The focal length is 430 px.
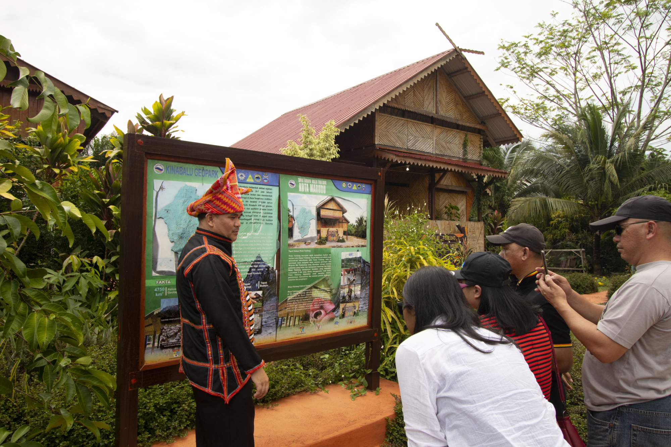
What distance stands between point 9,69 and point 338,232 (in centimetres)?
1071

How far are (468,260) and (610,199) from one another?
16.3 m

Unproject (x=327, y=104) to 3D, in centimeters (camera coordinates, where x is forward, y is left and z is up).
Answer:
(1579, 29, 439)

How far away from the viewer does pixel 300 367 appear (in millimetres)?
4484

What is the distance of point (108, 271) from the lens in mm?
4457

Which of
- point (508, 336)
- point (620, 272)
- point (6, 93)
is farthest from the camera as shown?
point (620, 272)

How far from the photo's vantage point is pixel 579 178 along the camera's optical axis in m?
16.5

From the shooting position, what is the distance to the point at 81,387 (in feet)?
6.72

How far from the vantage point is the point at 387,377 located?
4621 mm

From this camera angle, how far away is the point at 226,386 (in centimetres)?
216

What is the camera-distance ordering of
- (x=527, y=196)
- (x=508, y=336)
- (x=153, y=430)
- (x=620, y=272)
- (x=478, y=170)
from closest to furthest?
(x=508, y=336), (x=153, y=430), (x=478, y=170), (x=620, y=272), (x=527, y=196)

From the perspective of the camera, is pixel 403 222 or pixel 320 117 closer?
pixel 403 222

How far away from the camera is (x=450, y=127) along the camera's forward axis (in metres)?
14.7

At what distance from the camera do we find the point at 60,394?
3186mm

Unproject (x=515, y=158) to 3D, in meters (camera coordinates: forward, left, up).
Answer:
(20.78, -8.75, 3.15)

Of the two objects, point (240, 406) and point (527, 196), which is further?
point (527, 196)

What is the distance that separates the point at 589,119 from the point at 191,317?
18.0 metres

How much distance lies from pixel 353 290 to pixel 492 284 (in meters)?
1.85

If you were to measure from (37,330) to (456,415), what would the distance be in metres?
1.75

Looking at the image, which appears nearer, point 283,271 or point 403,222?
point 283,271

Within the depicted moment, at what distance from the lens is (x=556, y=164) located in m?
17.5

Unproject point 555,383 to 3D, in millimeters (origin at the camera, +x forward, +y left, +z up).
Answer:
(2311, -1192, -868)

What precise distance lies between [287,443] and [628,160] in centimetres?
1717
